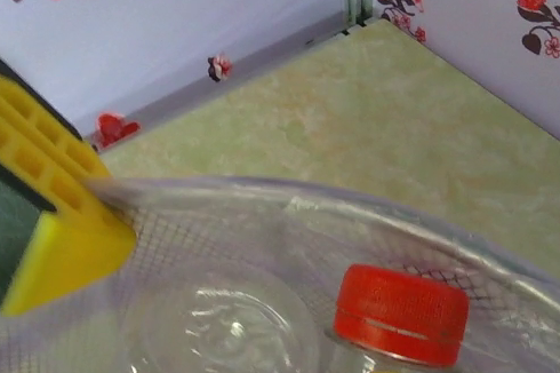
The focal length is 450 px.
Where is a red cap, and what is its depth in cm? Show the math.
Pixel: (401, 312)
Endpoints: (337, 300), (464, 330)
Size in pixels = sqrt((464 - 337)**2 + (330 - 300)**2) = 130 px
Real size ~ 2.9 cm
Depth = focal length * real size / size in pixels = 450 * 2.9 / 130 = 10.0 cm
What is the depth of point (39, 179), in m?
0.112
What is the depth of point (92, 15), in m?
0.516
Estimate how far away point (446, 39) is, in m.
0.553
